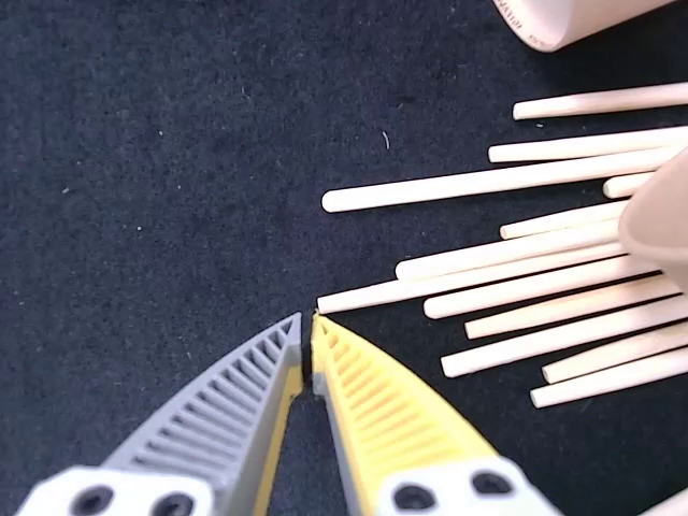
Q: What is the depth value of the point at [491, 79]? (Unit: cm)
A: about 14 cm
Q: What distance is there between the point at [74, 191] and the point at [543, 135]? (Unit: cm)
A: about 13 cm
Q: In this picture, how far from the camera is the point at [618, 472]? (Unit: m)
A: about 0.13 m
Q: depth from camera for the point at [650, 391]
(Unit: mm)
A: about 127 mm
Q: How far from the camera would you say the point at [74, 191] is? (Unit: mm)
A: about 140 mm
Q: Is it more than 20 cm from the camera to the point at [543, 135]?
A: no
